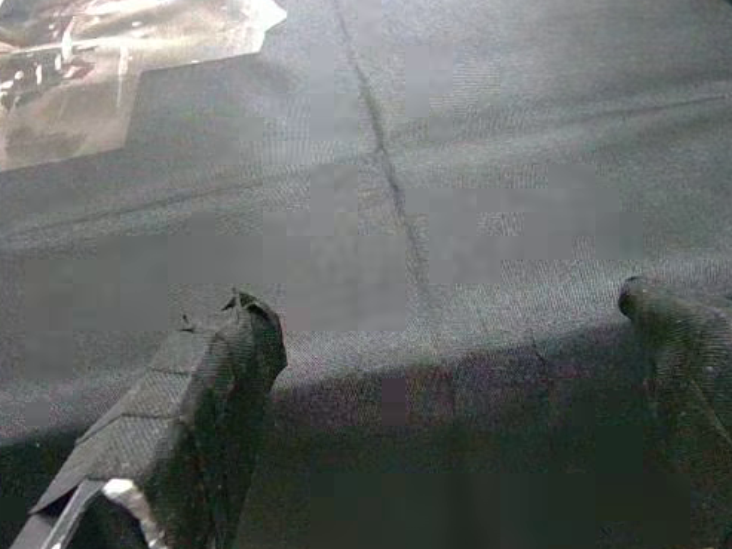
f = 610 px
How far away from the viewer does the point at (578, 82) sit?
20.1 cm
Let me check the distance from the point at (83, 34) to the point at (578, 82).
20.5 cm
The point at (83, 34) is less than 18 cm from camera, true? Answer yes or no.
No
